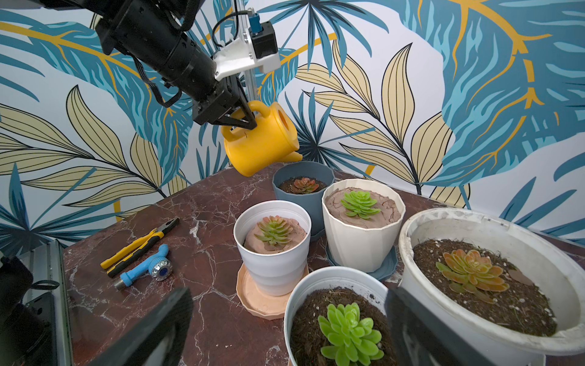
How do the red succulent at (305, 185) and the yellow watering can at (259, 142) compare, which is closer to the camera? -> the yellow watering can
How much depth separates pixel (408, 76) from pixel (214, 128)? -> around 30.7 cm
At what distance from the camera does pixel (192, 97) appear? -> around 28.1 cm
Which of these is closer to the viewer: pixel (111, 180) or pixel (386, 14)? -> pixel (386, 14)
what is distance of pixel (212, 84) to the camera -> around 27.4 cm
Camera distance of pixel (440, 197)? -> around 55.7 cm
